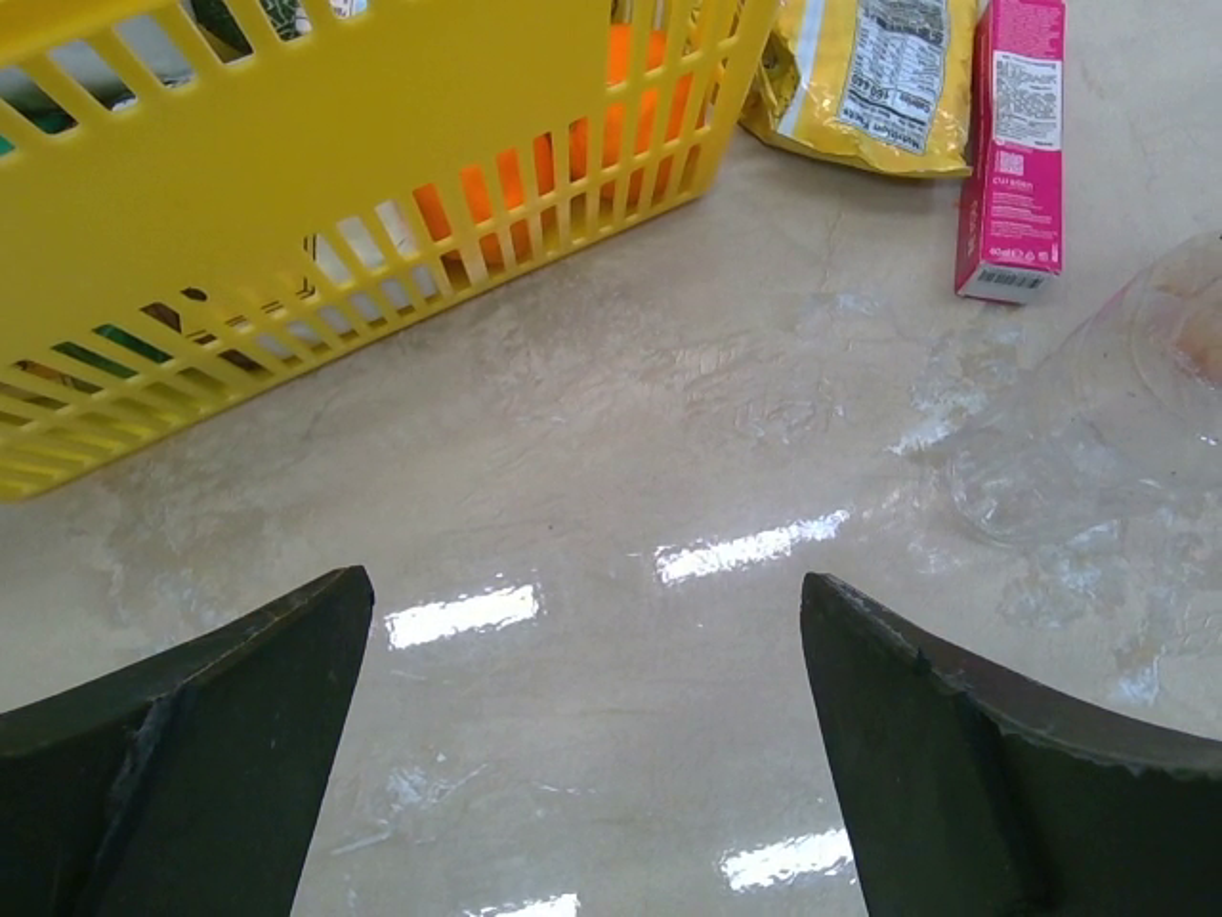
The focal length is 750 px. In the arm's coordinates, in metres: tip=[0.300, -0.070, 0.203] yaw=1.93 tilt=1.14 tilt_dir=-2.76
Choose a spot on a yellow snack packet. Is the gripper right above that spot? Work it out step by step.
Yellow snack packet: pixel (863, 81)
Where the gripper would land: (624, 647)
Gap right in the picture ≈ 0.120 m
Gap up in the picture ≈ 0.265 m
Picture right, in the arm's axes = (cos(yaw), sin(yaw)) = (cos(1.93), sin(1.93)) = (-0.352, 0.936)
Picture up, in the arm's axes = (-sin(yaw), cos(yaw)) = (-0.936, -0.352)
Move = gap right × picture right + gap up × picture up = 0.120 × (-0.352, 0.936) + 0.265 × (-0.936, -0.352) = (-0.290, 0.019) m
Goal = tip + move = (0.300, -0.070) + (-0.290, 0.019) = (0.010, -0.051) m
Distance to move = √((-0.290)² + 0.019²) = 0.291 m
Lined up (within 0.02 m)? 0.291 ≥ 0.02, so no
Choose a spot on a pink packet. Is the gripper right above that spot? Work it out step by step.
Pink packet: pixel (1012, 249)
Where the gripper would land: (624, 647)
Gap right in the picture ≈ 0.181 m
Gap up in the picture ≈ 0.174 m
Picture right, in the arm's axes = (cos(yaw), sin(yaw)) = (cos(1.93), sin(1.93)) = (-0.352, 0.936)
Picture up, in the arm's axes = (-sin(yaw), cos(yaw)) = (-0.936, -0.352)
Move = gap right × picture right + gap up × picture up = 0.181 × (-0.352, 0.936) + 0.174 × (-0.936, -0.352) = (-0.227, 0.108) m
Goal = tip + move = (0.300, -0.070) + (-0.227, 0.108) = (0.073, 0.038) m
Distance to move = √((-0.227)² + 0.108²) = 0.251 m
Lined up (within 0.02 m)? 0.251 ≥ 0.02, so no
